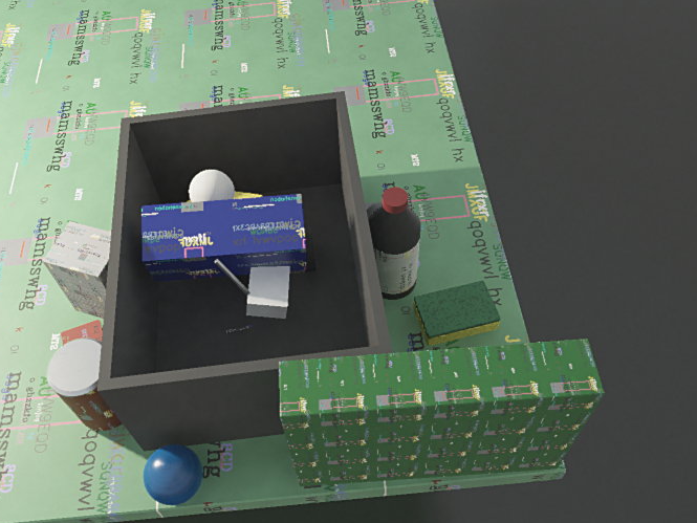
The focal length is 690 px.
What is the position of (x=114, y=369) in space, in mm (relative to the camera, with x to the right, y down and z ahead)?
(-244, 113, 713)

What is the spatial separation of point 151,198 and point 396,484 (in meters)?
0.519

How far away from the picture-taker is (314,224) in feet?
3.332

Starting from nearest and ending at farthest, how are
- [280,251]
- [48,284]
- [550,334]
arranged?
1. [280,251]
2. [48,284]
3. [550,334]

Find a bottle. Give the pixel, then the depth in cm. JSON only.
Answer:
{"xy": [395, 243], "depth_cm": 84.0}

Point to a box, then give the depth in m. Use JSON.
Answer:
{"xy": [436, 411], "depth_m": 0.642}

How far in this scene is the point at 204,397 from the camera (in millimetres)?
728

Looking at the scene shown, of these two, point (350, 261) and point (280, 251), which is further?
point (350, 261)

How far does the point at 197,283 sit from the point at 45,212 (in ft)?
0.955

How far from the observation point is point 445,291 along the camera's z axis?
2.992 feet

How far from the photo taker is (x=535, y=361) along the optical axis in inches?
25.78

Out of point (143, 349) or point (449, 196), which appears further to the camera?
point (449, 196)

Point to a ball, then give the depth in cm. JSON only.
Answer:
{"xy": [173, 475], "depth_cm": 74.1}

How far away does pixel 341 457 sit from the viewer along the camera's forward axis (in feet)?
2.376

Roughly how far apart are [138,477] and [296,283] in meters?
0.323

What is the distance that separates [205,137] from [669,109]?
5.294 ft

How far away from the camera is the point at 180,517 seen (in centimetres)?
142.3

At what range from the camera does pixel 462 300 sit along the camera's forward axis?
0.903m

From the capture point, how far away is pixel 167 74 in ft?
4.036

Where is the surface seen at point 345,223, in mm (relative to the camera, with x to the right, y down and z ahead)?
(-5, -55, 1015)
